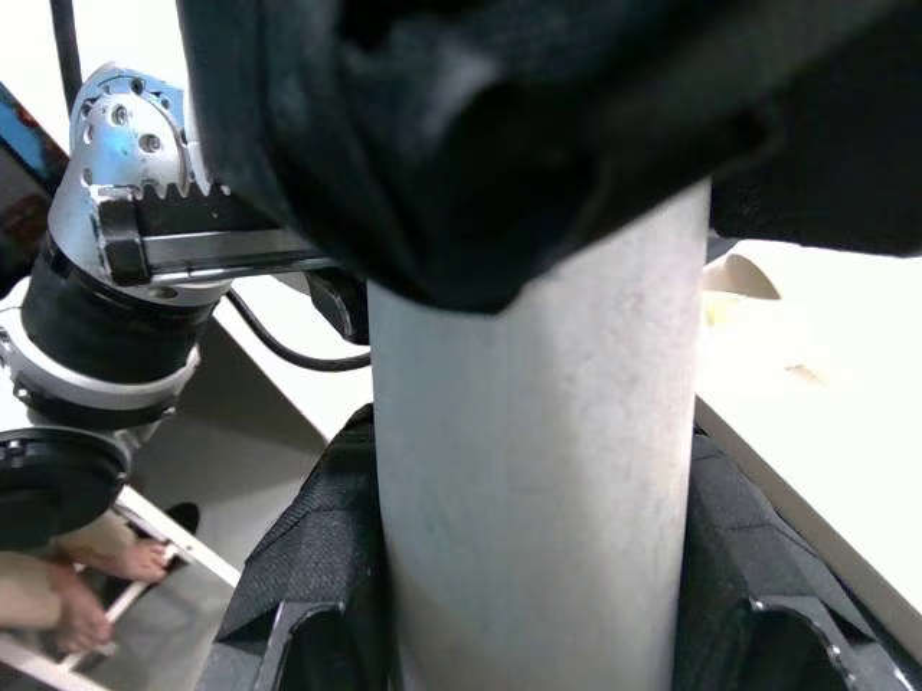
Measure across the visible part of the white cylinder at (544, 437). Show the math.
True size ≈ 3.3 cm
Edges: (378, 437), (689, 437)
Size in the image = 689 - 378 = 311 px
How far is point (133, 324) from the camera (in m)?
0.209
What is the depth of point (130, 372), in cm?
22.1
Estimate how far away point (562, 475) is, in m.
0.056
